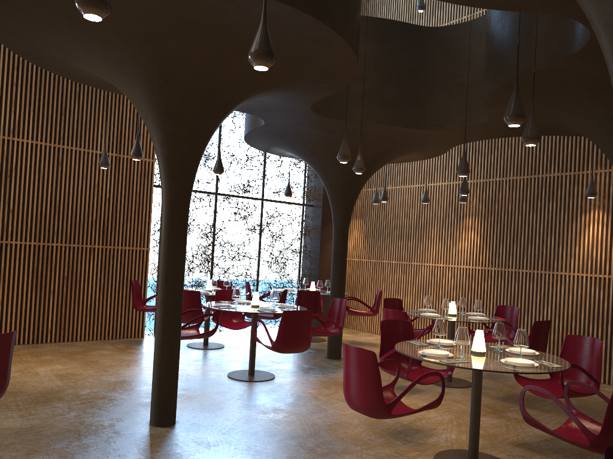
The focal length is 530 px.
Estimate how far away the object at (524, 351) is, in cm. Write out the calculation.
Endpoints: (504, 350), (538, 352)
Physical size ≈ 35.6 cm
Size in the image = sqrt((538 - 504)^2 + (352 - 350)^2) = 34 px
Distance = focal length * physical size / size in the image = 530 * 35.6 / 34 = 554.9 cm
